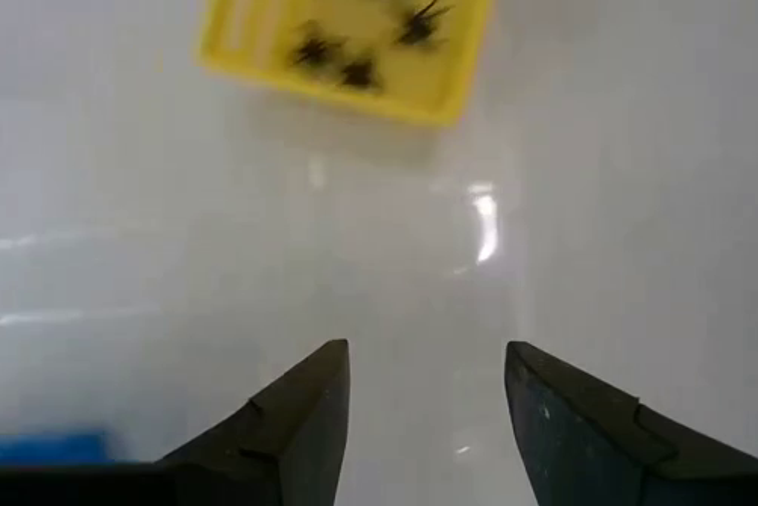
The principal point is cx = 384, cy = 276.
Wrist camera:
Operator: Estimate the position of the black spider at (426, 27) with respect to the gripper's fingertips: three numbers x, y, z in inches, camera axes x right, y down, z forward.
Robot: (0.4, -5.8, 5.5)
